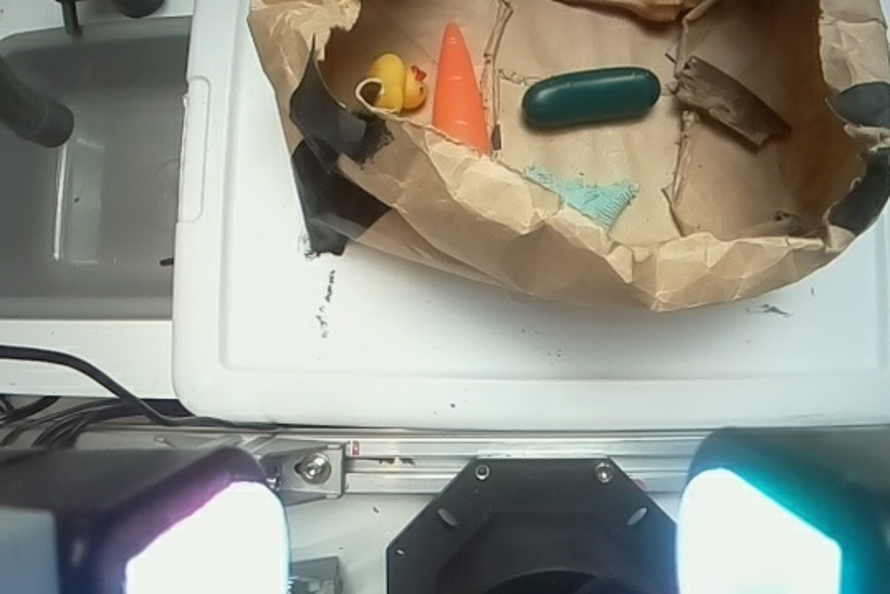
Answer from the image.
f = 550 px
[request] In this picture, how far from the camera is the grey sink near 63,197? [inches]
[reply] 12.2 in
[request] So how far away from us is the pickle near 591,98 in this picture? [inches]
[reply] 11.1 in
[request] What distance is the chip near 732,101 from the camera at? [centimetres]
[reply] 28.0 cm
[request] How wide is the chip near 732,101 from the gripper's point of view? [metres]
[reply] 0.022 m
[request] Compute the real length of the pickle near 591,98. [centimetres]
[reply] 7.3 cm
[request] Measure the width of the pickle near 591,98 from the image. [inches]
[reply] 1.1 in
